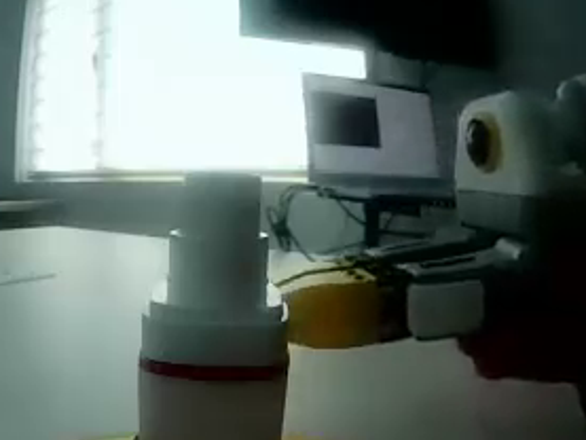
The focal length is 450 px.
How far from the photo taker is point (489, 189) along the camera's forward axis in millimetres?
202

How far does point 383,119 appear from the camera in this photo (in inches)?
39.60

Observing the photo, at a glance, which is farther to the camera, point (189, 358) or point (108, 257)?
point (108, 257)

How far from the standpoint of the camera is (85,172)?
1801 millimetres

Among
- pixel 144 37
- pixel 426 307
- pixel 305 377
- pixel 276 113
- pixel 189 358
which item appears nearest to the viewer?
pixel 189 358

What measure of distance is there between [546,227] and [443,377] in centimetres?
15.8

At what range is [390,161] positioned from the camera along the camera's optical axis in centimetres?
100.4

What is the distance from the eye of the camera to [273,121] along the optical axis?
143.0cm

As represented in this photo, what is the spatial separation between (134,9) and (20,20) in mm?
886

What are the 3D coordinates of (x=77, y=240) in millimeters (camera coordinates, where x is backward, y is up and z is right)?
(-894, -40, -469)

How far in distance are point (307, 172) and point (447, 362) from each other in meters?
0.655

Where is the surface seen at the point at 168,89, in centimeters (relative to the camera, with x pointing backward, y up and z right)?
(-159.8, 50.1, -45.4)

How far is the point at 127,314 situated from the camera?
1.340 feet

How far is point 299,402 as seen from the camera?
23.8 cm

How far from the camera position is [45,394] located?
0.685ft

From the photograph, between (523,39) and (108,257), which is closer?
(108,257)

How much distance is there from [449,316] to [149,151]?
64.22 inches

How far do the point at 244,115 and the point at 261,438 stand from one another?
145.0cm

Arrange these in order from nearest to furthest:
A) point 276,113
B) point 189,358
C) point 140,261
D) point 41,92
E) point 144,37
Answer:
point 189,358
point 140,261
point 276,113
point 144,37
point 41,92

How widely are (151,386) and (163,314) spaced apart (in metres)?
0.016

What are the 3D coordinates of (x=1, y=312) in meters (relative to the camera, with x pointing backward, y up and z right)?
(-0.360, -0.088, -0.281)

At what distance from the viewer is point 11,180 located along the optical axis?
78.01 inches

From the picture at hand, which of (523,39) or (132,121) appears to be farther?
(132,121)
